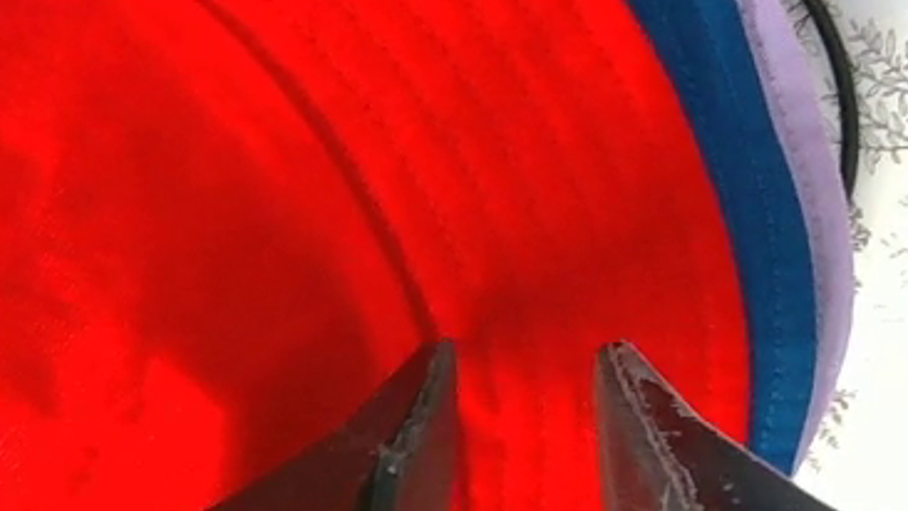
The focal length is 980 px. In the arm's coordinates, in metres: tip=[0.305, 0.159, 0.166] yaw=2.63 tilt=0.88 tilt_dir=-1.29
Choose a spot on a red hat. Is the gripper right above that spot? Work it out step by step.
Red hat: at (219, 88)
Spot straight below the gripper: (538, 349)
Gap right in the picture ≈ -0.030 m
Gap up in the picture ≈ 0.043 m
Picture right, in the arm's axes = (cos(yaw), sin(yaw)) = (cos(2.63), sin(2.63)) = (-0.872, 0.490)
Picture up, in the arm's axes = (-sin(yaw), cos(yaw)) = (-0.490, -0.872)
Move = gap right · picture right + gap up · picture up = -0.030 · (-0.872, 0.490) + 0.043 · (-0.490, -0.872) = (0.005, -0.052) m
New position = tip + move = (0.305, 0.159) + (0.005, -0.052) = (0.310, 0.107) m
Length of the move = √(0.005² + (-0.052)²) = 0.052 m
Lined up (within 0.02 m)? 0.052 ≥ 0.02, so no
